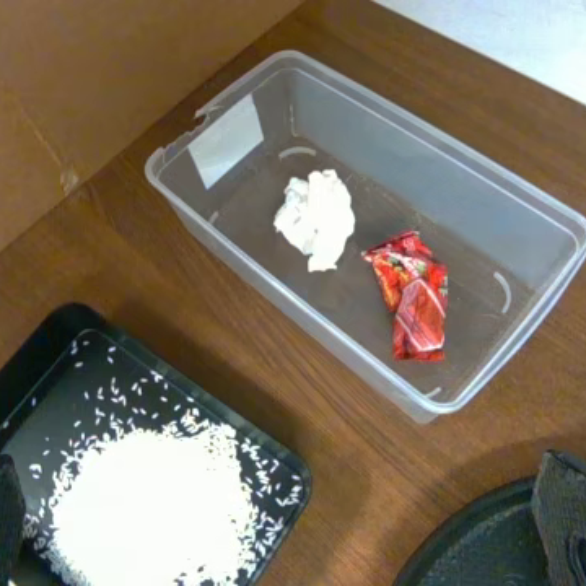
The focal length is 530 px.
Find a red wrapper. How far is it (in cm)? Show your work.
Location: (409, 271)
Edge pixels: (397, 237), (435, 361)
Size in pixels = √((435 − 397)² + (361 − 237)²) = 130 px
Real size ≈ 11.2 cm
Depth = focal length × real size / size in pixels = 530 × 11.2 / 130 = 45.7 cm
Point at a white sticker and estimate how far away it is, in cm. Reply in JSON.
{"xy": [233, 137], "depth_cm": 50.8}
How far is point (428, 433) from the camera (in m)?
0.417
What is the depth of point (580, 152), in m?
0.519
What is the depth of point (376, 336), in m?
0.452
